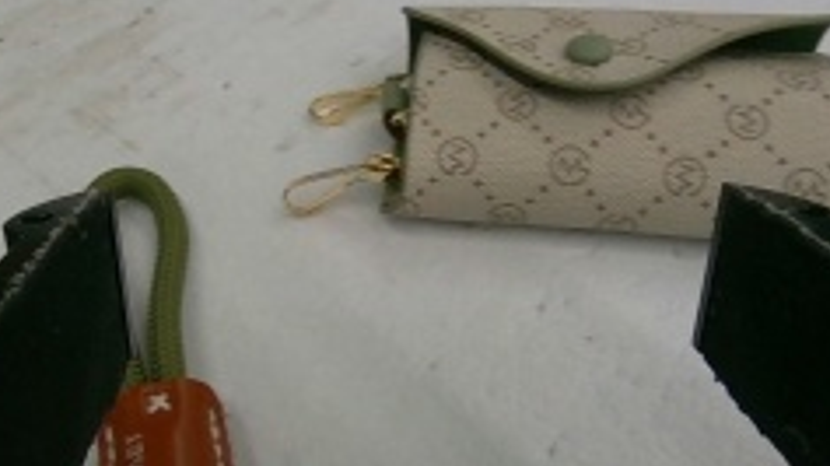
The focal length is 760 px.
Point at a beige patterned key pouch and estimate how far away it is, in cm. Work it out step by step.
Pixel: (579, 120)
Opposite edges: (587, 227), (592, 13)
Size in the image = √((592 − 587)² + (227 − 13)²) = 214 px
Physical size ≈ 5.0 cm
Distance = focal length × physical size / size in the image = 760 × 5.0 / 214 = 17.8 cm
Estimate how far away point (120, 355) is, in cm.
10.7
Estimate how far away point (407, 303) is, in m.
0.168
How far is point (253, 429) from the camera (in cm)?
15.3
